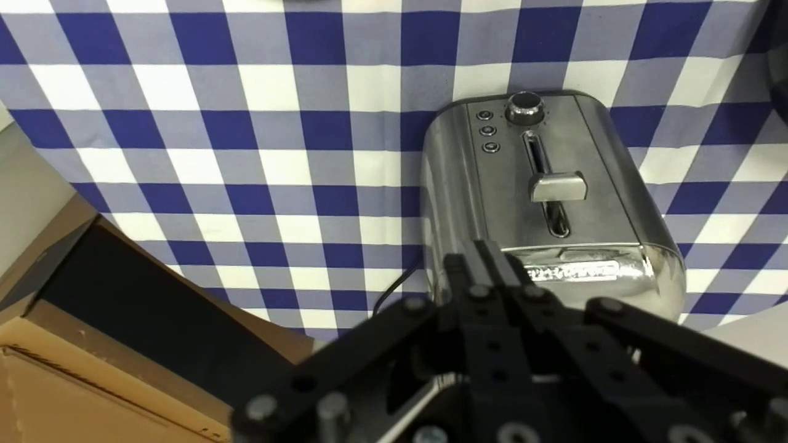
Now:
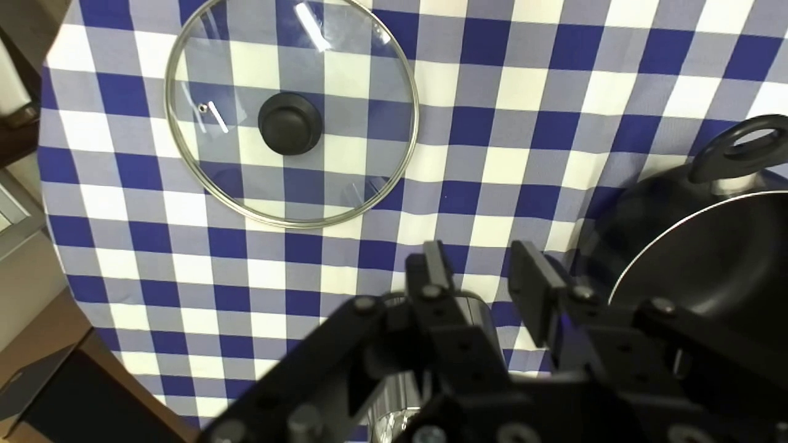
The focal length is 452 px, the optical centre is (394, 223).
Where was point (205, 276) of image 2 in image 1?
[186, 99]
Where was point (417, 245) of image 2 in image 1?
[489, 13]
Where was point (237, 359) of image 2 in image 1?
[254, 216]
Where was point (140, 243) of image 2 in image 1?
[84, 52]
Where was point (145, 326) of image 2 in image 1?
[130, 178]
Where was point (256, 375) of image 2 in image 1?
[282, 236]
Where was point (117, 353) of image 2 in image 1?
[108, 216]
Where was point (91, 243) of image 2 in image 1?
[20, 58]
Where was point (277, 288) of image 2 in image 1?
[288, 110]
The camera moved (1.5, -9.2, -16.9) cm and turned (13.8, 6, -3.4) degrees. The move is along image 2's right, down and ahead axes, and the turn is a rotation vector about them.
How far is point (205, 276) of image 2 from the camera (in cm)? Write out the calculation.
In image 1: (186, 99)
Lens distortion: small
Without the rotation = (186, 99) rotated by (-13.8, -6, 3.4) degrees = (140, 194)
Shift in y = 194 - 276 = -82 px
Pixels from centre = 194 - 223 = -29 px
Depth = (focal length × move down - pixels from centre × move ahead) / shift = (452 × (-9.2) - (-29) × (-16.9)) / (-82) = (-4158.4 - 490.1) / (-82) = -4648.5 / (-82) = 56.7 cm
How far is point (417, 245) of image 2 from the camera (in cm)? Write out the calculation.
In image 1: (489, 13)
Lens distortion: small
Without the rotation = (489, 13) rotated by (-13.8, -6, 3.4) degrees = (443, 140)
Shift in y = 140 - 245 = -105 px
Pixels from centre = 140 - 223 = -83 px
Depth = (focal length × move down - pixels from centre × move ahead) / shift = (452 × (-9.2) - (-83) × (-16.9)) / (-105) = (-4158.4 - 1402.7) / (-105) = -5561.1 / (-105) = 53.0 cm
